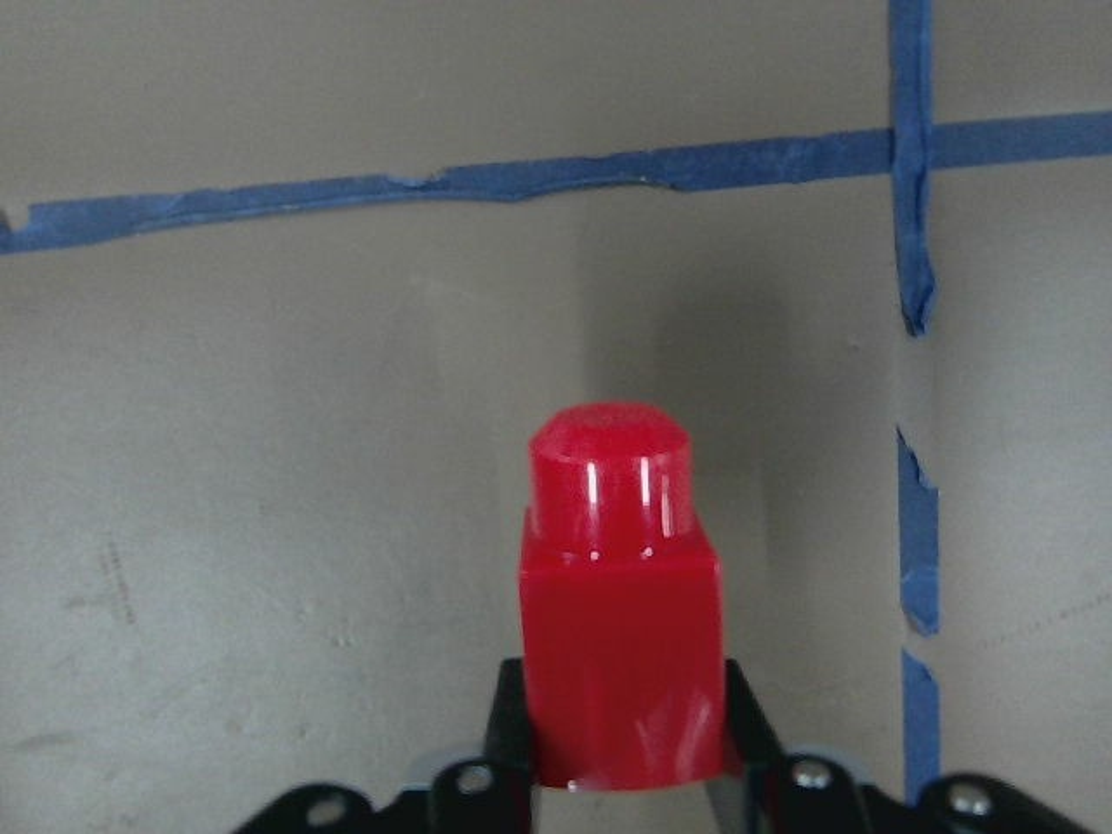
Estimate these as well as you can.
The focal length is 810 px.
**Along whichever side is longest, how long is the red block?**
about 65 millimeters

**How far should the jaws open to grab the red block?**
about 32 millimeters

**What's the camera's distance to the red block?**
about 131 millimeters

